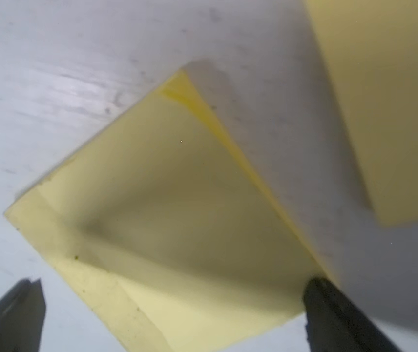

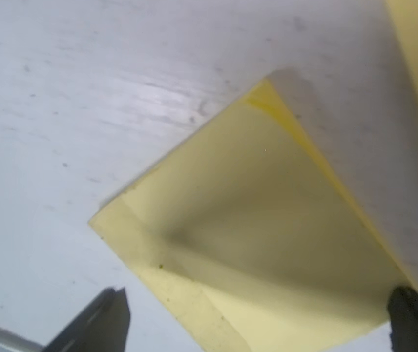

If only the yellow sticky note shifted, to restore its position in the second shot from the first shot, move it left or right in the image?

Right.

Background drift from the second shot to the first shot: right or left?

Left.

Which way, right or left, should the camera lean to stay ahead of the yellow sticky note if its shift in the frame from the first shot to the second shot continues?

Right.

